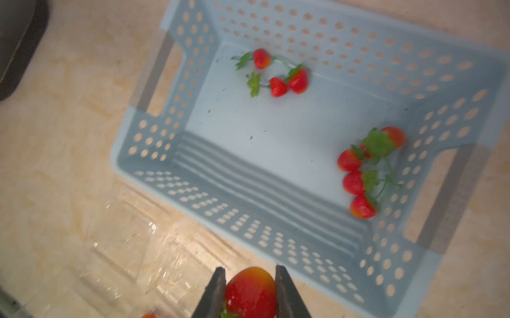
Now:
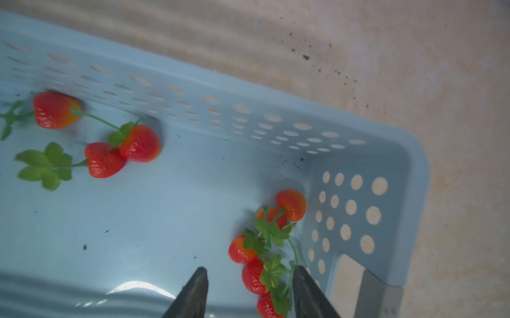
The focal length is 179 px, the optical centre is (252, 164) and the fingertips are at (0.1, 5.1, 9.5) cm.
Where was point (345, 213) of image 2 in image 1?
[446, 125]
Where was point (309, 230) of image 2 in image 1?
[406, 158]
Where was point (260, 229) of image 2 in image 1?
[367, 146]
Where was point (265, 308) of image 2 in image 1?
[359, 203]
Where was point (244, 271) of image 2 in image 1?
[345, 178]
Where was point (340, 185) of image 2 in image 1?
[442, 113]
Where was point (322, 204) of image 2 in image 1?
[422, 134]
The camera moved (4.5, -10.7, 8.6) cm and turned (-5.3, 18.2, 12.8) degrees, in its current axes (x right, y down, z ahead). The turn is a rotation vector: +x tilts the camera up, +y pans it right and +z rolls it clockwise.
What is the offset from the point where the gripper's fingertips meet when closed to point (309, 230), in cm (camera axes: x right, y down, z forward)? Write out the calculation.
Match in image 1: (406, 158)
Lens distortion: small
With the camera's turn undone = (406, 158) rotated by (5.3, -18.2, -12.8) degrees = (322, 121)
Disparity in y = 121 - 230 = -109 px
Pixels from centre = 121 - 164 = -43 px
Depth = (focal length * move down - pixels from centre * move ahead) / disparity = (179 * (-10.7) - (-43) * 8.6) / (-109) = (-1915.3 - (-369.8)) / (-109) = -1545.5 / (-109) = 14.2 cm
Right of the camera ~ 4.6 cm
Down from the camera ~ 4.9 cm
From the fingertips = (right, down, depth) - fingertips = (4.6, 4.9, 14.2) - (0.1, 5.1, 9.5) = (4.5, -0.2, 4.7) cm
Would closing now pinch that exact spot? no
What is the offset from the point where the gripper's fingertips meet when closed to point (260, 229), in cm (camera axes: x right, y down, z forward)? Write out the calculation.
Match in image 1: (367, 146)
Lens distortion: small
With the camera's turn undone = (367, 146) rotated by (5.3, -18.2, -12.8) degrees = (293, 116)
Disparity in y = 116 - 229 = -113 px
Pixels from centre = 116 - 164 = -48 px
Depth = (focal length * move down - pixels from centre * move ahead) / disparity = (179 * (-10.7) - (-48) * 8.6) / (-113) = (-1915.3 - (-412.8)) / (-113) = -1502.5 / (-113) = 13.3 cm
Right of the camera ~ 0.6 cm
Down from the camera ~ 4.5 cm
From the fingertips = (right, down, depth) - fingertips = (0.6, 4.5, 13.3) - (0.1, 5.1, 9.5) = (0.5, -0.6, 3.8) cm
Would closing now pinch that exact spot? no
